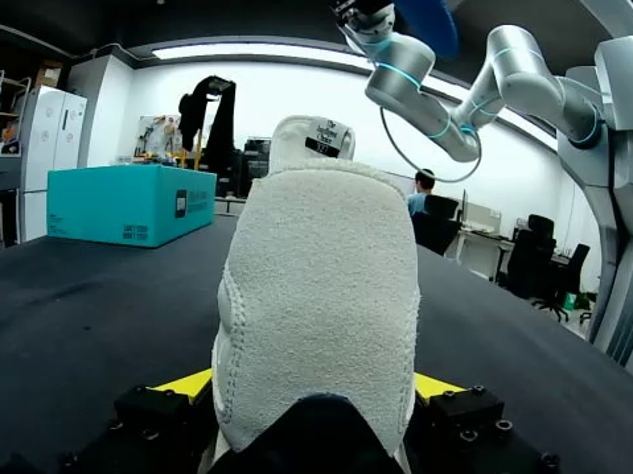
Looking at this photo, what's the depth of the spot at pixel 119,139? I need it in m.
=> 2.886 meters, roughly.
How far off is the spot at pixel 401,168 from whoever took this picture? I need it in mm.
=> 3197 millimeters from the camera.
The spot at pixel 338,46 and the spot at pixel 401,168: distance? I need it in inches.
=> It comes to 63.8 inches.
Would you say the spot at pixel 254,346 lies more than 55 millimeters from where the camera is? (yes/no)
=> Yes
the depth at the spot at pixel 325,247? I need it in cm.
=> Around 8.0 centimeters.
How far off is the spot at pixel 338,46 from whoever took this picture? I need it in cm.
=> 258.7 centimeters from the camera.
